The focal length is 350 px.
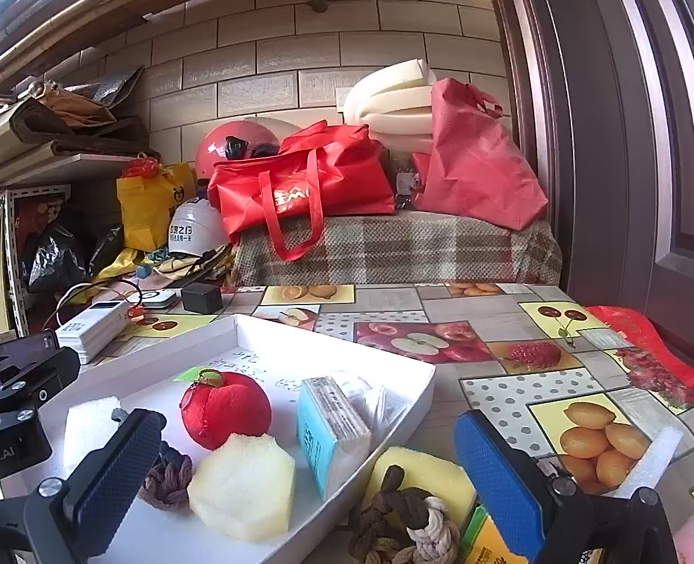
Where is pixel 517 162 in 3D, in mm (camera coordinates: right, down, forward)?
(367, -257, 659)

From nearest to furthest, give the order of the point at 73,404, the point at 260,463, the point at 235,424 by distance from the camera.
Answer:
the point at 260,463
the point at 235,424
the point at 73,404

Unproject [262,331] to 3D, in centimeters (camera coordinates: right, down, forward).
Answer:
(-9.4, 5.4, 38.2)

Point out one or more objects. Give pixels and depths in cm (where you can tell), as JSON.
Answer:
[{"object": "glossy fruit-print tablecloth", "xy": [510, 345], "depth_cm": 39.7}, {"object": "orange tissue pack", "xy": [488, 556], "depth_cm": 11.5}, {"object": "brown-and-cream rope knot", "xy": [402, 534]}, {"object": "yellow sponge", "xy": [431, 476], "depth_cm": 15.7}]

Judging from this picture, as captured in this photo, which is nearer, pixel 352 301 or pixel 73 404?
pixel 73 404

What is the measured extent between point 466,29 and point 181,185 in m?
1.059

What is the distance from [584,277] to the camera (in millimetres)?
689

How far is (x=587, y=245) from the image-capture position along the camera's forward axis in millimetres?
674

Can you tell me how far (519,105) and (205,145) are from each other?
0.871 meters

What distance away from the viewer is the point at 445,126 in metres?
0.673

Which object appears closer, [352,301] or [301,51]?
[352,301]

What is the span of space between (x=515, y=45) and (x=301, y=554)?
1.124 m

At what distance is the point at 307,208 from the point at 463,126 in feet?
1.260

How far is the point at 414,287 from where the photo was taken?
613mm

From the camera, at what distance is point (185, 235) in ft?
2.792

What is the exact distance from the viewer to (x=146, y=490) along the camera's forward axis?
0.157 meters

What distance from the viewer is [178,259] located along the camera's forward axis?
2.819 feet

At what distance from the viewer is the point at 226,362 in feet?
1.206
